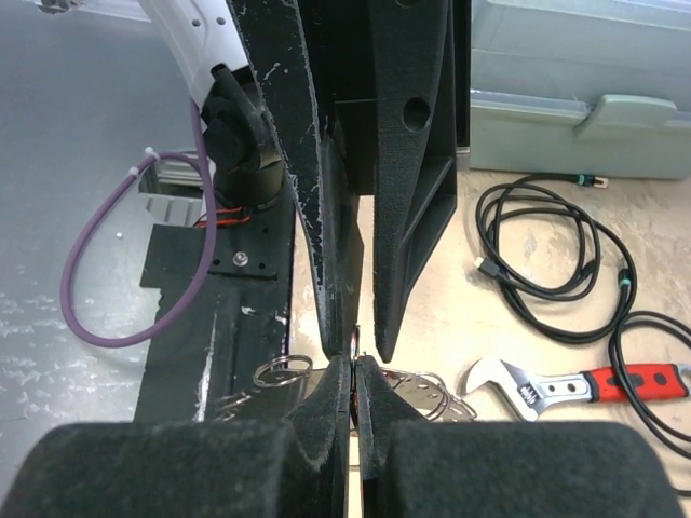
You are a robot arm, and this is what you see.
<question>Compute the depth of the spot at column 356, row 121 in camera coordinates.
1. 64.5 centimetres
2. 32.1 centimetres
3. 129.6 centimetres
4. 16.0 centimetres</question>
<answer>4.</answer>
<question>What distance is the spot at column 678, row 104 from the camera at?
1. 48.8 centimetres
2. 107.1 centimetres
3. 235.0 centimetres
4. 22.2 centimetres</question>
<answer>1.</answer>
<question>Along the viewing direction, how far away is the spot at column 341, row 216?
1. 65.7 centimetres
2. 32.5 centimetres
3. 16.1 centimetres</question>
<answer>3.</answer>
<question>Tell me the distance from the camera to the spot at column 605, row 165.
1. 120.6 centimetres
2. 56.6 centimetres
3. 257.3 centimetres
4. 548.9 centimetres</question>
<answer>2.</answer>
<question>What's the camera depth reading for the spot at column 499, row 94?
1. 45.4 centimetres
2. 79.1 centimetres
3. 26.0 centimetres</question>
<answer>1.</answer>
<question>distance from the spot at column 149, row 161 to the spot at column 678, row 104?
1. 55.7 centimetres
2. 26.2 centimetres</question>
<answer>1.</answer>
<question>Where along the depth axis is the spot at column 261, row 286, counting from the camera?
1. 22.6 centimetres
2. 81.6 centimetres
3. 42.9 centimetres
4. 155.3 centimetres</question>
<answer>3.</answer>
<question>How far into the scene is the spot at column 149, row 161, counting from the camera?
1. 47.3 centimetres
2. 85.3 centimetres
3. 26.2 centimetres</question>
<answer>1.</answer>
